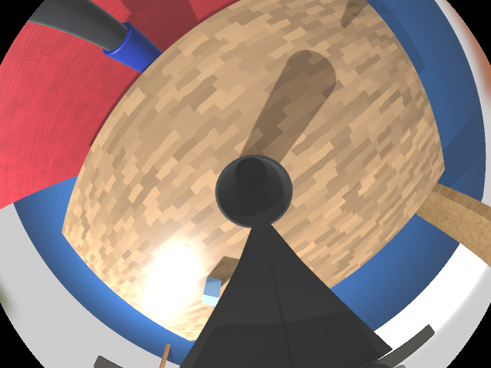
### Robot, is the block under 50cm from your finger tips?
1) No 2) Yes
2

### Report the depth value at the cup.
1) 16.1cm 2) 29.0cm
2

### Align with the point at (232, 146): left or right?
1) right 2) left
2

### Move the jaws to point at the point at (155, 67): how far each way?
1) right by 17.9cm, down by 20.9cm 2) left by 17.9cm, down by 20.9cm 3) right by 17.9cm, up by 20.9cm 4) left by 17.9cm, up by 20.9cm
4

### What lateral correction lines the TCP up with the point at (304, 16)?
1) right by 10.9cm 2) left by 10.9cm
1

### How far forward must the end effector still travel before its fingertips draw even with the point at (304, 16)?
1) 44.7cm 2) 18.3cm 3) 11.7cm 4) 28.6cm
2

